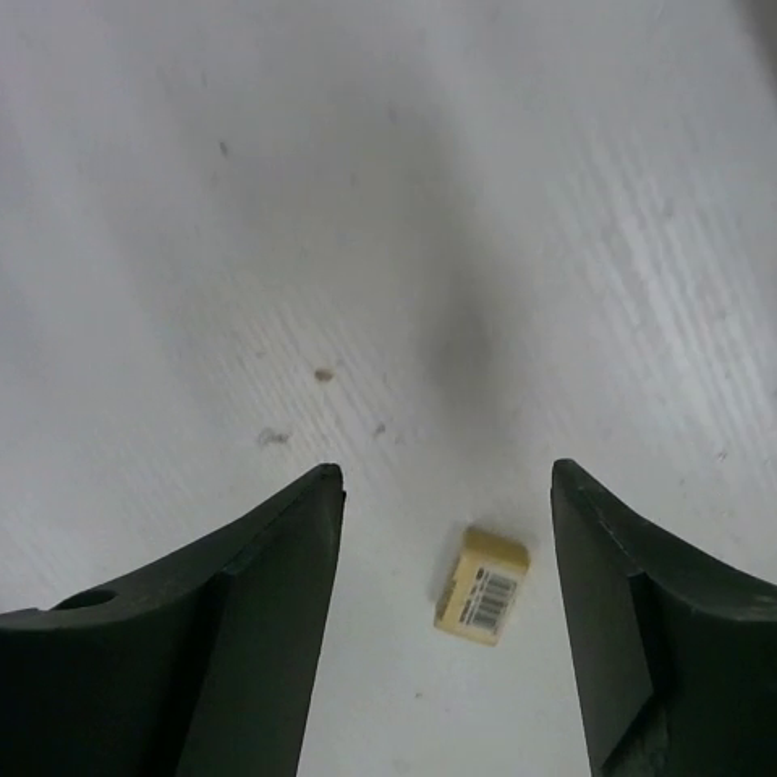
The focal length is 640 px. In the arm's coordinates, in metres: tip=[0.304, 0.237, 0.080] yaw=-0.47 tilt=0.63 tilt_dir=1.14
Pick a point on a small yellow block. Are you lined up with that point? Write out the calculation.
Small yellow block: at (478, 598)
Going straight down, the gripper lands at: (457, 415)
Offset right in the picture ≈ 0.005 m
Offset up in the picture ≈ -0.059 m
Picture right, in the arm's axes = (cos(yaw), sin(yaw)) = (cos(-0.47), sin(-0.47)) = (0.892, -0.453)
Picture up, in the arm's axes = (-sin(yaw), cos(yaw)) = (0.453, 0.892)
Move = offset right × picture right + offset up × picture up = 0.005 × (0.892, -0.453) + (-0.059) × (0.453, 0.892) = (-0.022, -0.055) m
New position = tip + move = (0.304, 0.237) + (-0.022, -0.055) = (0.282, 0.182) m
Length of the move = √((-0.022)² + (-0.055)²) = 0.059 m
Lined up (within 0.02 m)? 0.059 ≥ 0.02, so no
